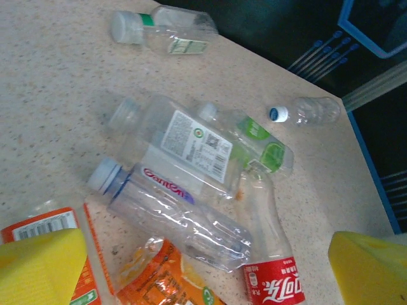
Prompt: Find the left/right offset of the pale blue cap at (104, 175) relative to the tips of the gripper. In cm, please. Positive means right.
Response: -9.3

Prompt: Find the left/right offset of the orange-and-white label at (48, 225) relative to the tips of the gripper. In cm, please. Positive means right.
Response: -10.9

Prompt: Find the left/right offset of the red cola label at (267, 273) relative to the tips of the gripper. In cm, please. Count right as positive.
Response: +6.6

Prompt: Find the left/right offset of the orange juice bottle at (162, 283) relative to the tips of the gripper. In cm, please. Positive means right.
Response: -3.4

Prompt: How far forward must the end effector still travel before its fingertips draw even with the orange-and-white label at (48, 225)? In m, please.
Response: 0.057

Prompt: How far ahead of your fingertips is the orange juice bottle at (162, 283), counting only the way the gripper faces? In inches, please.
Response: 2.2

